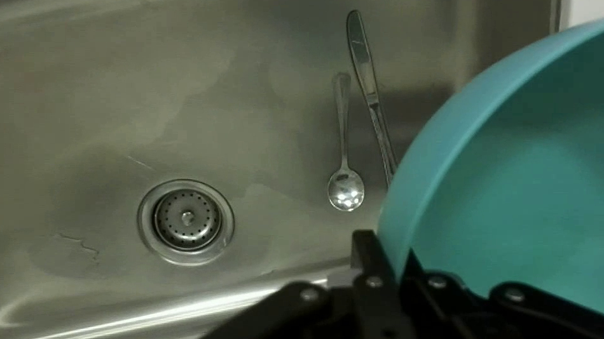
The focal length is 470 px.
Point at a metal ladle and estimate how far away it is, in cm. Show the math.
Pixel: (346, 186)
Edge pixels: (345, 73), (345, 211)
Span in pixels = 211 - 73 = 138 px
Actual span ~ 15.3 cm
Distance from the camera = focal length * actual span / span in pixels = 470 * 15.3 / 138 = 52.1 cm
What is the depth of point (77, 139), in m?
0.512
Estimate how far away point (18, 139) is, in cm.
50.6
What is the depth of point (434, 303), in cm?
11.8
